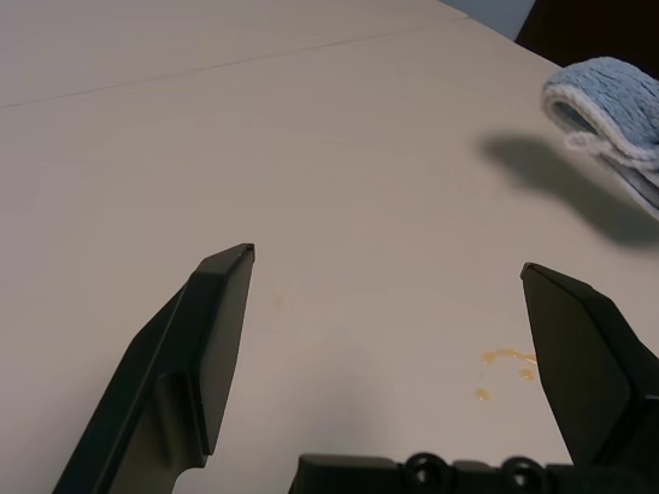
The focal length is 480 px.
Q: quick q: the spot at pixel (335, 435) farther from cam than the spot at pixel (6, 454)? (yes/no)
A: yes
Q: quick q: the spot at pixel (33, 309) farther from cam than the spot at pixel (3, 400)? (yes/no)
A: yes
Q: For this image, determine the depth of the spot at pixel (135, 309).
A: ~0.230 m
